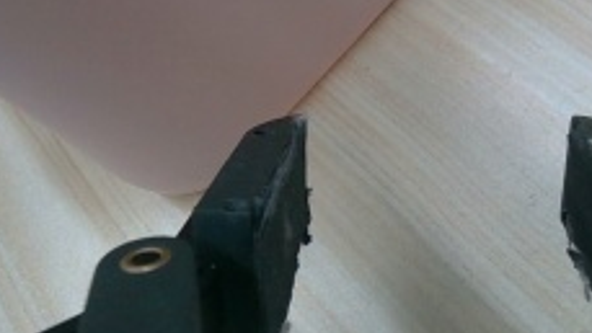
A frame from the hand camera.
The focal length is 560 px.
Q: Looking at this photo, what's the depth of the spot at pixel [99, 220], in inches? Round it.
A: About 7 inches
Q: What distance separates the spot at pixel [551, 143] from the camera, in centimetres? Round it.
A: About 15 centimetres
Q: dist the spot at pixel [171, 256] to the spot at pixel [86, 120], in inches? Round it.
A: About 2 inches
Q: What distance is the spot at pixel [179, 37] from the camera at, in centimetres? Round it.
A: About 10 centimetres
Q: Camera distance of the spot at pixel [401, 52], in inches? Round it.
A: About 7 inches
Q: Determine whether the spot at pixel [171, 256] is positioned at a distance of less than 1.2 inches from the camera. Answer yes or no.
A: No
